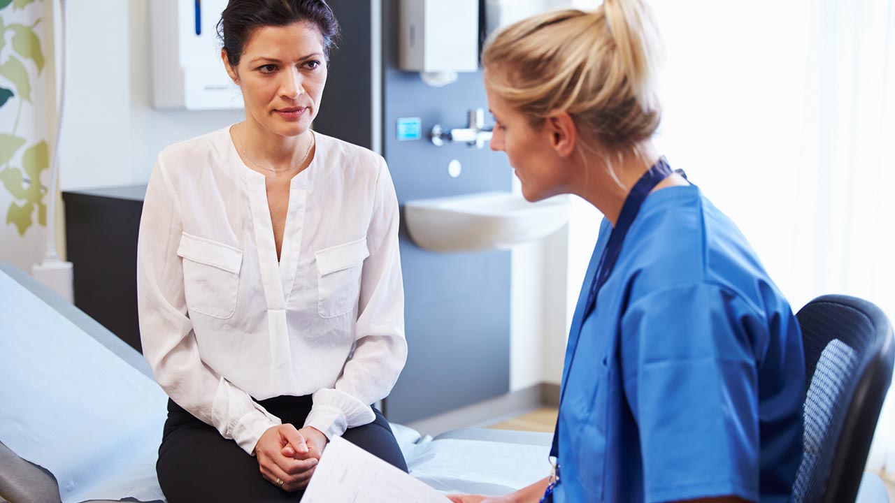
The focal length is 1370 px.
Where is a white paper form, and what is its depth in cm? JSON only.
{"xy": [363, 480], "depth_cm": 202.3}
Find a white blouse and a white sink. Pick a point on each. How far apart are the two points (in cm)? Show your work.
White blouse: pixel (266, 300), depth ~ 233.5 cm
White sink: pixel (482, 220), depth ~ 345.5 cm
Gap across the image ~ 42.7 cm
Depth gap = 345.5 - 233.5 = 112.0 cm
Total distance = sqrt(gap across the image**2 + depth gap**2) = sqrt(42.7**2 + 112.0**2) = 119.9 cm
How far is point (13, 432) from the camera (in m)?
2.386
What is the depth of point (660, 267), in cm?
169.0
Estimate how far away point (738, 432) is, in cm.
163.7
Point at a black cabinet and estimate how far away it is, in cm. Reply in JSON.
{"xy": [106, 255], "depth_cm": 328.1}
